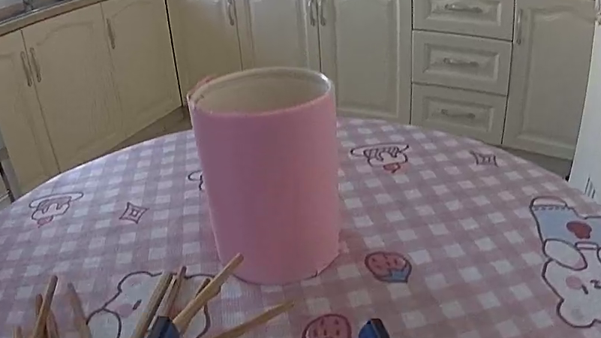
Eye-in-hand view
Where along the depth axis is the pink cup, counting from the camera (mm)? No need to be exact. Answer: 217 millimeters
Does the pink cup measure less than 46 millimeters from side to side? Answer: no
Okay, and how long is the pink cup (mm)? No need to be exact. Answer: 131 millimeters
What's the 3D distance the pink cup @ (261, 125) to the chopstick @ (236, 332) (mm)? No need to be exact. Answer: 108 millimeters
